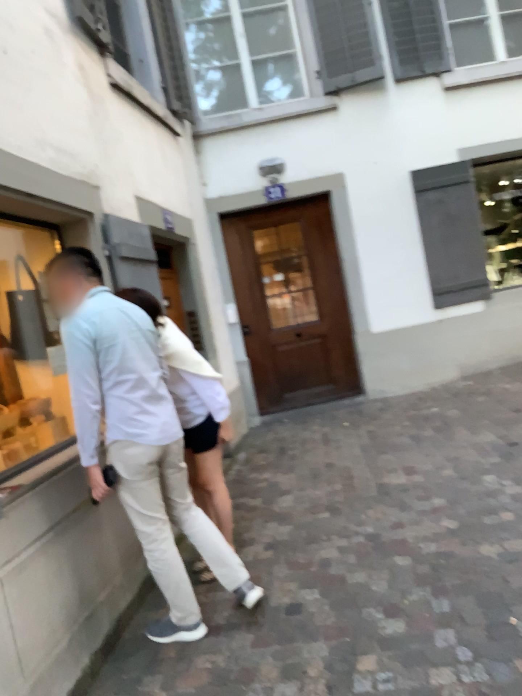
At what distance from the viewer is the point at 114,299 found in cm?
255

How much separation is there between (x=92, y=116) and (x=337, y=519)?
8.92 ft

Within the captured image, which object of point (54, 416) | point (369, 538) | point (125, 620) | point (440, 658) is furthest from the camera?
point (54, 416)

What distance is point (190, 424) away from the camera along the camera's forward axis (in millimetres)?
2996

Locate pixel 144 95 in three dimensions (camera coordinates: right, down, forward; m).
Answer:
(-0.83, -1.77, 4.22)

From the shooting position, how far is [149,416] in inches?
94.1

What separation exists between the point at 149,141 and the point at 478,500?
327 centimetres

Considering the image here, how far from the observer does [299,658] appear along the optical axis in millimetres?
2230

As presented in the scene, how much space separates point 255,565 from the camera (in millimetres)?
3020

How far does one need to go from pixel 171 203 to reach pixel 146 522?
2684 mm

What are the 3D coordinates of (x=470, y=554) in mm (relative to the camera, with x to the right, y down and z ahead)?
(959, 976, 2670)

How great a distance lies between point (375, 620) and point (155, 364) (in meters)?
1.37

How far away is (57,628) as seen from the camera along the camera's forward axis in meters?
2.21

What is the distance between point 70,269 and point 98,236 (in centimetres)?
84

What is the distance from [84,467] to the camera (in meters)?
2.43

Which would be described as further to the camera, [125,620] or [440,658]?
[125,620]

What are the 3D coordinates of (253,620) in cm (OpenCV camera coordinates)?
(-3, 120, 251)

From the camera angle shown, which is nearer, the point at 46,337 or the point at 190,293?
the point at 46,337

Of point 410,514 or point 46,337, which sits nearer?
point 410,514

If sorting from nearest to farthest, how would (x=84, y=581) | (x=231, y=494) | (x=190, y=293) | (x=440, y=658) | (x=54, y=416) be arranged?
1. (x=440, y=658)
2. (x=84, y=581)
3. (x=54, y=416)
4. (x=231, y=494)
5. (x=190, y=293)

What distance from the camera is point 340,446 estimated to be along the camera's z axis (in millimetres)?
4742

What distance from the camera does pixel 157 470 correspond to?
2.42m

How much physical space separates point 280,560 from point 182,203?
287 centimetres
